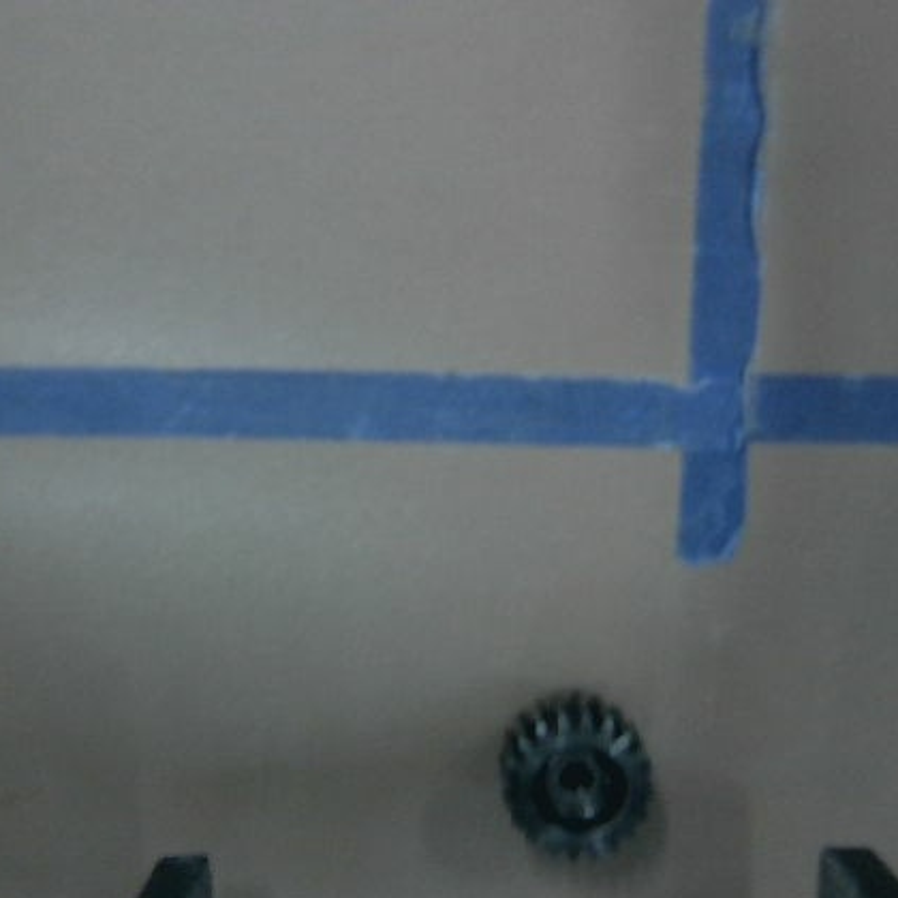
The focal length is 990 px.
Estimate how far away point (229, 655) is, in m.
0.151
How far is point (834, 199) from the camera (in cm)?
14.2
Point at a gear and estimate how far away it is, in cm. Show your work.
Location: (576, 764)
Edge pixels: (550, 699), (602, 855)
Apparent span = √((602 − 550)² + (855 − 699)²) = 164 px
True span ≈ 2.4 cm
Distance = focal length × true span / apparent span = 990 × 2.4 / 164 = 14.5 cm
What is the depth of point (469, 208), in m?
0.142
